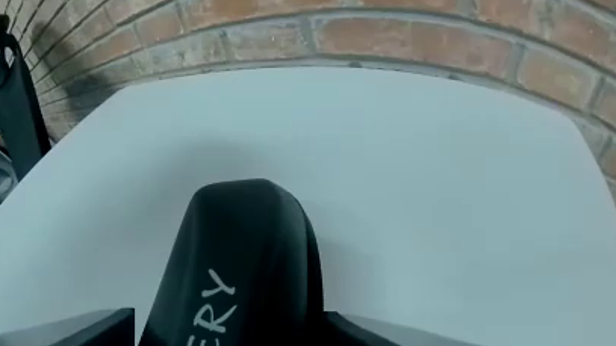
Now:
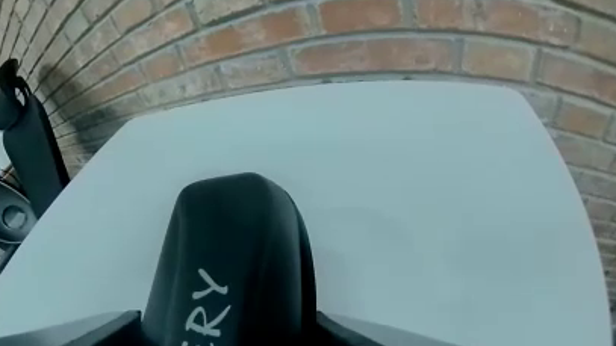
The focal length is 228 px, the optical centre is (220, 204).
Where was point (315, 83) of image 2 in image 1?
[340, 66]
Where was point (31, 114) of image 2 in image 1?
[14, 76]
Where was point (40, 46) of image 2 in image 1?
[33, 1]
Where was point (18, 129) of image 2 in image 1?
[4, 91]
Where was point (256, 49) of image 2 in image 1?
[273, 14]
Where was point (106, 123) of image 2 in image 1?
[98, 90]
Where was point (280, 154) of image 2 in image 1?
[289, 149]
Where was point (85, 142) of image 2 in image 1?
[77, 110]
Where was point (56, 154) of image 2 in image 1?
[38, 121]
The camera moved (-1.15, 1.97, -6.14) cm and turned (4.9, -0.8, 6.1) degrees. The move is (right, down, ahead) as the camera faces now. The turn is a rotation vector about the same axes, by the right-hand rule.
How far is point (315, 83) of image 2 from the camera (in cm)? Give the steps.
Same point in image 1: (340, 66)
Lens distortion: too large to triangulate
Depth ≈ 32.1 cm
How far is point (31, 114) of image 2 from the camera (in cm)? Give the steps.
Same point in image 1: (14, 76)
Lens distortion: too large to triangulate
Depth ≈ 50.4 cm
